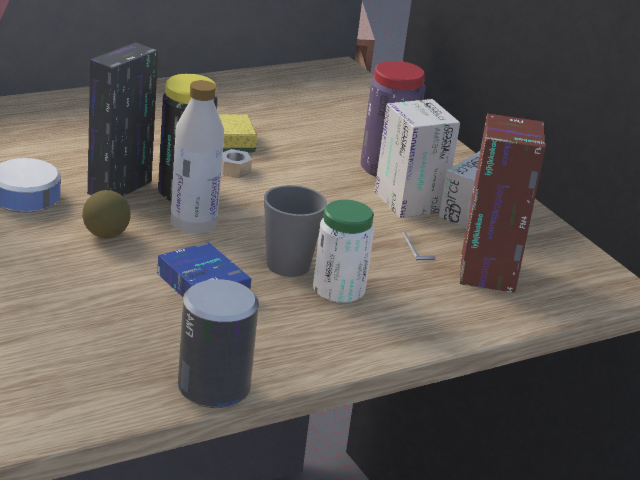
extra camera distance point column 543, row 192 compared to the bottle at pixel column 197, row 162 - 0.4 m
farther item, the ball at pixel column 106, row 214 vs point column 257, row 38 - point column 257, row 38
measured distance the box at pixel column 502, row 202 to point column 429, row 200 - 0.2 m
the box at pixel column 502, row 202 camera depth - 1.6 m
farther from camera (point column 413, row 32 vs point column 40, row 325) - point column 413, row 32
